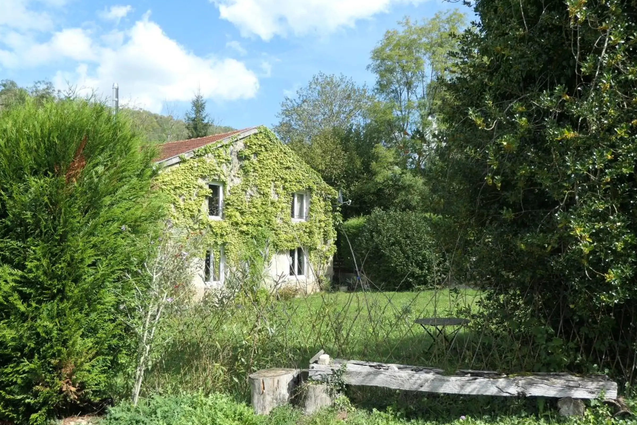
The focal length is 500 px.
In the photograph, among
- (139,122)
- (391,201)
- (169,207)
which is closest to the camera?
(139,122)

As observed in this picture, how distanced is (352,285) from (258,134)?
25.2 feet

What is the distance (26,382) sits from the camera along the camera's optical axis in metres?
4.96

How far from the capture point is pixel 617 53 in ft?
15.6

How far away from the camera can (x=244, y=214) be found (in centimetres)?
1967

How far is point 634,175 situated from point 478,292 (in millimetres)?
2434

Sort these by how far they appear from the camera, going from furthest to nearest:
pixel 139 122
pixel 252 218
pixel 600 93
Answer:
1. pixel 252 218
2. pixel 139 122
3. pixel 600 93

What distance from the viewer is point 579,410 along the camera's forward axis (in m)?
4.91

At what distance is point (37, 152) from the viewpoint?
16.9 feet

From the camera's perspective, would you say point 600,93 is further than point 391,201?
No

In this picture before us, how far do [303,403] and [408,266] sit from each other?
16815 mm

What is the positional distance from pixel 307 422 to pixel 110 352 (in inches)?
90.9

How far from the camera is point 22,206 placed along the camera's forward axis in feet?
16.4

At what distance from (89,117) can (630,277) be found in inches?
228

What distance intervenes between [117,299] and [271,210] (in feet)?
50.1

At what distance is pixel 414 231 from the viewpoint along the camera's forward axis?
72.8 ft

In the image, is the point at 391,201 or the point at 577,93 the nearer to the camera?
the point at 577,93

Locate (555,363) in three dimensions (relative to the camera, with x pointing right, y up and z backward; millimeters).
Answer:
(2538, -1614, -5303)

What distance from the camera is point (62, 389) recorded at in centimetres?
513

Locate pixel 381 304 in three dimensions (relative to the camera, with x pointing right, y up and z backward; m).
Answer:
(0.93, -1.36, -7.38)

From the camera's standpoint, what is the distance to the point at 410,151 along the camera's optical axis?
29.8 meters

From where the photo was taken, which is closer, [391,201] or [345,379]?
[345,379]

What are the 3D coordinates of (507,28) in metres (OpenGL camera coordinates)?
(2.08, 2.02, -5.55)
